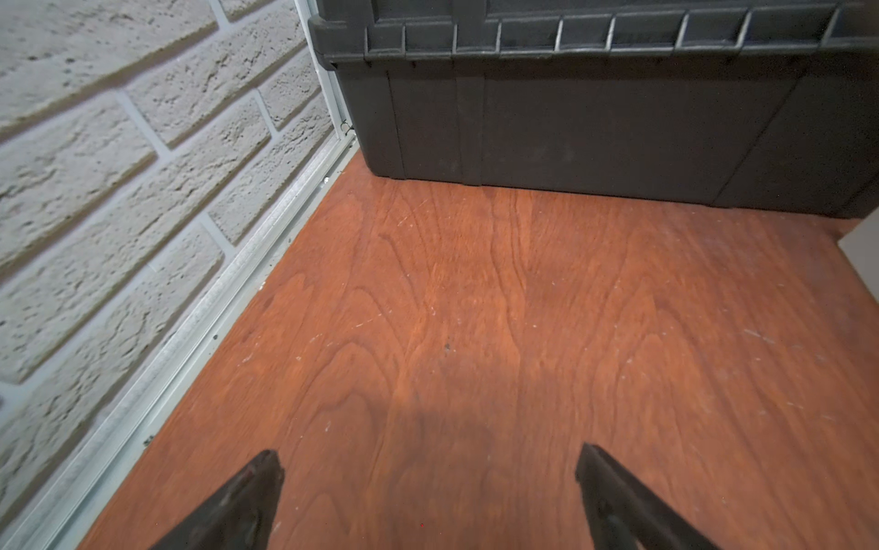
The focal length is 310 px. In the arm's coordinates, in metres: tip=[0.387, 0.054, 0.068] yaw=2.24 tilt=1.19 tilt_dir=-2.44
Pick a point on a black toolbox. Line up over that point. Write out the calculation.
Black toolbox: pixel (594, 128)
Spot straight below the gripper: (447, 490)
Error right in the image ≈ 0.105 m
Error up in the image ≈ 0.175 m
Image right, in the arm's axes = (cos(yaw), sin(yaw)) = (cos(2.24), sin(2.24)) = (-0.620, 0.784)
Image up, in the arm's axes = (-sin(yaw), cos(yaw)) = (-0.784, -0.620)
Move = error right × image right + error up × image up = 0.105 × (-0.620, 0.784) + 0.175 × (-0.784, -0.620) = (-0.202, -0.026) m
Target = tip + move = (0.387, 0.054) + (-0.202, -0.026) = (0.185, 0.028) m
Length of the move = √((-0.202)² + (-0.026)²) = 0.204 m
Lined up already (within 0.02 m)? 0.204 ≥ 0.02, so no
